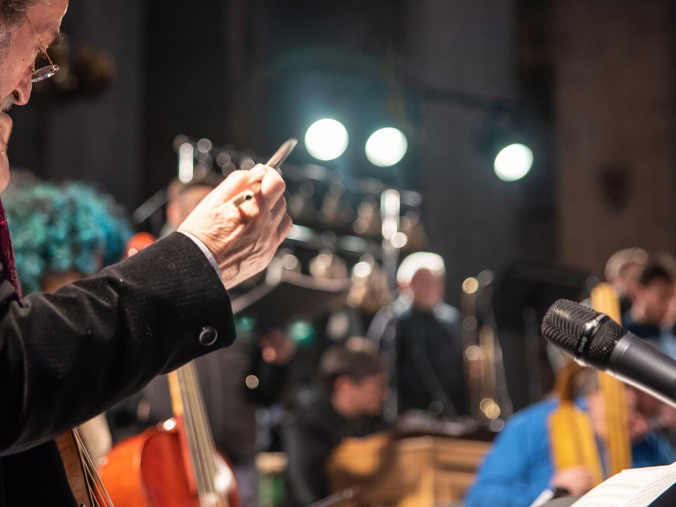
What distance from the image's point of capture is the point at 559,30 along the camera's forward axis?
33.2ft

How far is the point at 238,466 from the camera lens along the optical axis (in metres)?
4.55

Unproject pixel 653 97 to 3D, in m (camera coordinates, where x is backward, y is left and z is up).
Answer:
(-8.86, -3.03, 1.50)

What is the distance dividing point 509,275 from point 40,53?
4.68 m

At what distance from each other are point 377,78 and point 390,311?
4.36 meters

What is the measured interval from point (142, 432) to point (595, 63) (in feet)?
26.3

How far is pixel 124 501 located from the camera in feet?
6.92

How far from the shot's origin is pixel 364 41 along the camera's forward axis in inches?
465

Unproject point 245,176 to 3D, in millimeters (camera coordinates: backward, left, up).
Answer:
(-1095, 111, 92)

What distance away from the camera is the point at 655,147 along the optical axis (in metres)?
8.80

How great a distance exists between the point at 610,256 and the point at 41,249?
25.0 feet

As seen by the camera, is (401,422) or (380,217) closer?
(401,422)

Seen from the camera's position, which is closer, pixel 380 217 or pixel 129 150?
pixel 129 150

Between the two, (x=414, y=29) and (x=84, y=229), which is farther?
(x=414, y=29)

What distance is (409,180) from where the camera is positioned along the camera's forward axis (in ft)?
32.6

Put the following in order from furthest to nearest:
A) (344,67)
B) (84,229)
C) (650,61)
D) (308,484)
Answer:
(344,67)
(650,61)
(308,484)
(84,229)

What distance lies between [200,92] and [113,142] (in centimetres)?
478

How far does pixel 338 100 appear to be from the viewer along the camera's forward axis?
7635mm

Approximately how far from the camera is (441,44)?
9.73 meters

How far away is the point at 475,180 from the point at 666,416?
6.10 meters

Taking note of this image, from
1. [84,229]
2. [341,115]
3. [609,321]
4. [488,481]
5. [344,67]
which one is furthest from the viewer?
[344,67]

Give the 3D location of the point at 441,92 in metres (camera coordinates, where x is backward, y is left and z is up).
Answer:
(-8.37, -0.95, 1.47)

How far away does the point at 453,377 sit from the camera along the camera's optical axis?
21.2ft
